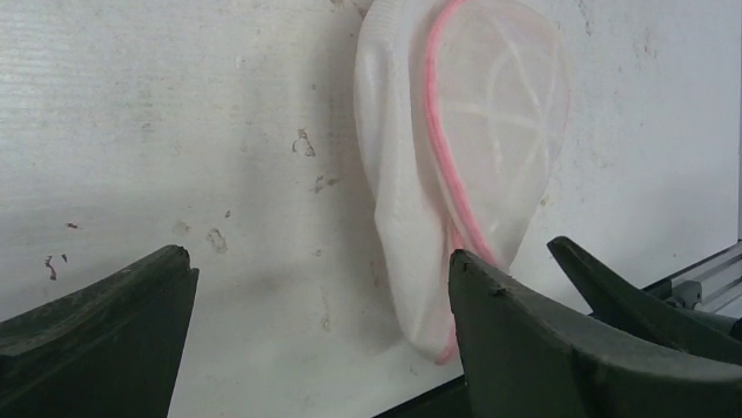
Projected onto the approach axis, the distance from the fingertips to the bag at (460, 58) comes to 11.6 cm.
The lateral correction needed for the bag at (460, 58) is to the right.
